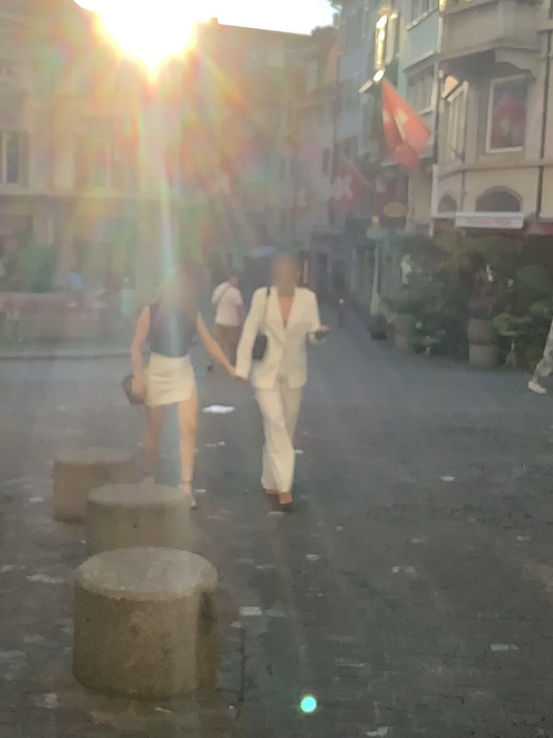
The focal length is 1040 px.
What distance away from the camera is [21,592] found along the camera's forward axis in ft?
14.3

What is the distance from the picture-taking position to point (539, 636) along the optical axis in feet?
13.6

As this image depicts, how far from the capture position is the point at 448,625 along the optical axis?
424cm

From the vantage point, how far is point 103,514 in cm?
481

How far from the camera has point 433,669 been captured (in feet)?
12.3

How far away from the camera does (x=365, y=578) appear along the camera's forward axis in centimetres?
492

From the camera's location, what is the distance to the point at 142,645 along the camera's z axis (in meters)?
3.38
